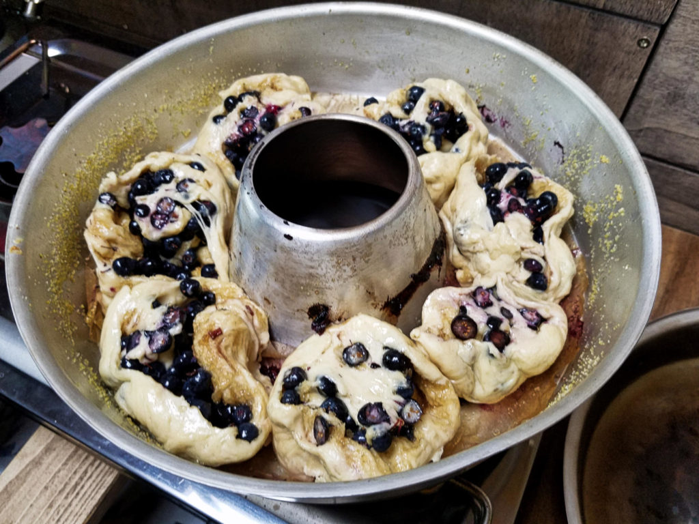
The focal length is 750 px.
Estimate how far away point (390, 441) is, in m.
0.34
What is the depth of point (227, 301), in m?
0.39
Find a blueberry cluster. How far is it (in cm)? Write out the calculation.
Pixel: (186, 361)
Opposite edges: (151, 306), (248, 441)
Span in pixels = √((248 - 151)² + (441 - 306)²) = 166 px
Actual span ≈ 8.0 cm
Distance from the camera = focal length × actual span / span in pixels = 750 × 8.0 / 166 = 36.1 cm
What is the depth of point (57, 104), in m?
0.52
